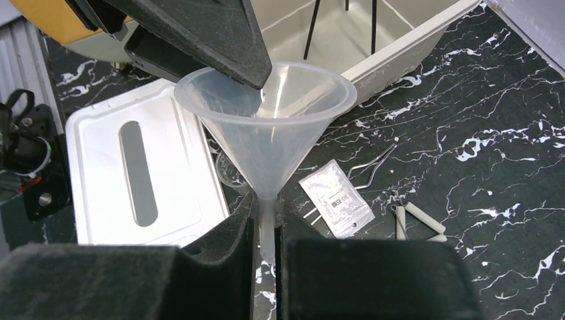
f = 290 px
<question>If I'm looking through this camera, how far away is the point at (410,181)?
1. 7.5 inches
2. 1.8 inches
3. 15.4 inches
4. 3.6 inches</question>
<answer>3</answer>
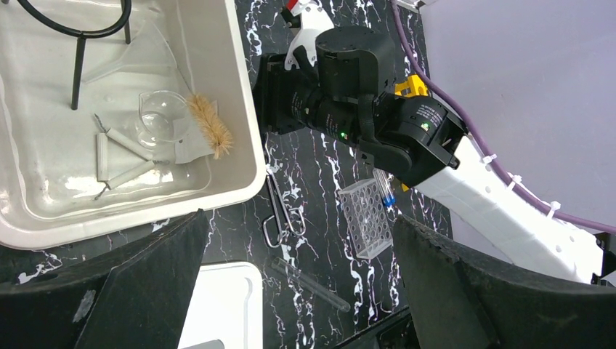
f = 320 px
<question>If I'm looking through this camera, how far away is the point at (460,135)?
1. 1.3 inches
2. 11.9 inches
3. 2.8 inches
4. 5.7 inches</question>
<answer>2</answer>
